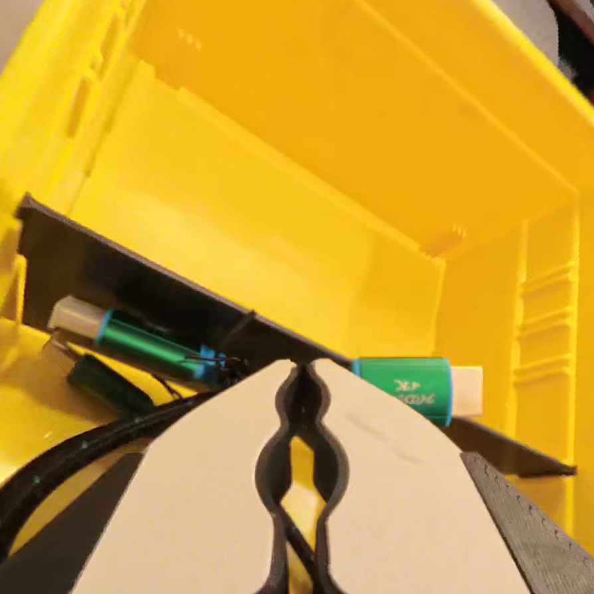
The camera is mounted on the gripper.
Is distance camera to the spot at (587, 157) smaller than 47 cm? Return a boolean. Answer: True
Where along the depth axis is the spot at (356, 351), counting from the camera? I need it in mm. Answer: 258
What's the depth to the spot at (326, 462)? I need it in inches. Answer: 3.7
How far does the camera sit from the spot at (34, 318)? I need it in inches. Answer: 6.8
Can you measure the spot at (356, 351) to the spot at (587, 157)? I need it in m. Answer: 0.131
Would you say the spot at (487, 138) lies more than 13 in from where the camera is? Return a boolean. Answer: False
